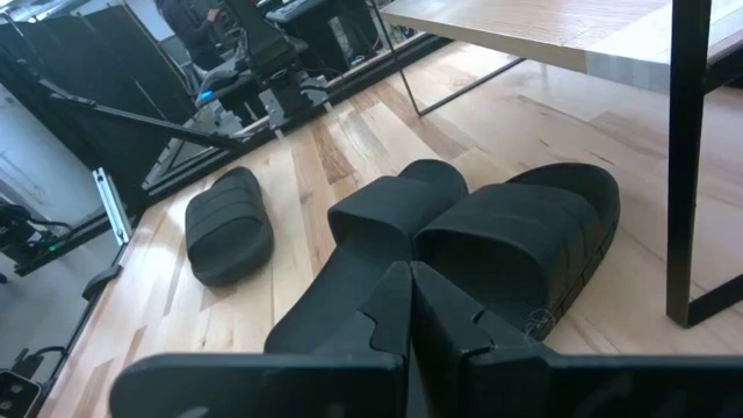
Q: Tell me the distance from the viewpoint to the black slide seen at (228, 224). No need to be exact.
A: Depth: 42 centimeters.
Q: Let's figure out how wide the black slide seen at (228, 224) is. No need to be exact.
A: The black slide seen at (228, 224): about 9 centimeters.
